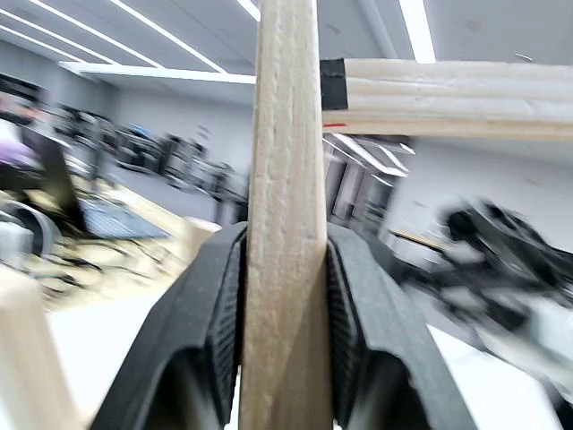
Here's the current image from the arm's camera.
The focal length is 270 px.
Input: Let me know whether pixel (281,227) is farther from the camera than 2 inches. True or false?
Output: true
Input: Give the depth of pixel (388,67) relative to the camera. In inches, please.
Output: about 5.0 inches
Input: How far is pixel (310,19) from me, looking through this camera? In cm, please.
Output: about 10.2 centimetres
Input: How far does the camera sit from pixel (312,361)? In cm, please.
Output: about 6.5 centimetres
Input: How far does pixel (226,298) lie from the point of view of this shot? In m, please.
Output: about 0.059 metres
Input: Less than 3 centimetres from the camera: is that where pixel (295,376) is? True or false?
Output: false
